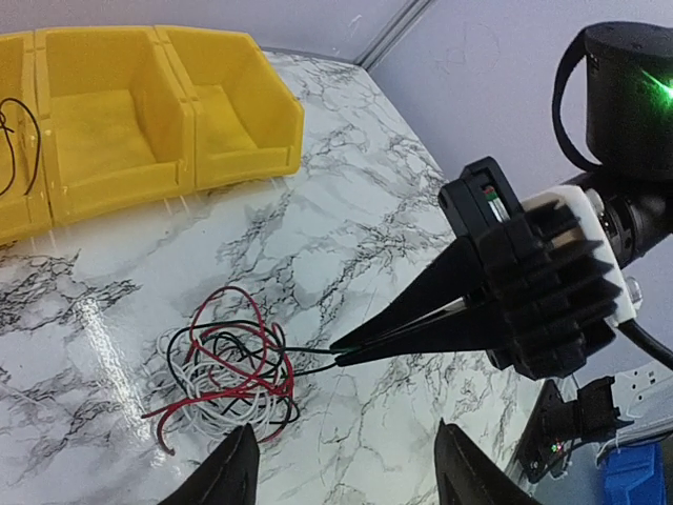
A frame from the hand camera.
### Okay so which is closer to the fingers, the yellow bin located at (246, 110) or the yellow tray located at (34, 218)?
The yellow tray

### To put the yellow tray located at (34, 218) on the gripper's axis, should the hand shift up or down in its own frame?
Up

